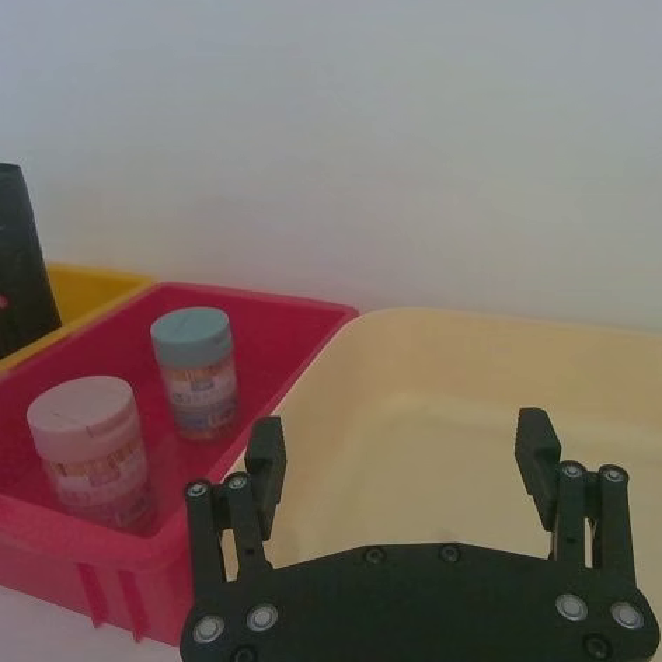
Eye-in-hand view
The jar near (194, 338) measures 4.3 cm across.
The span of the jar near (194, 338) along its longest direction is 8.8 cm.
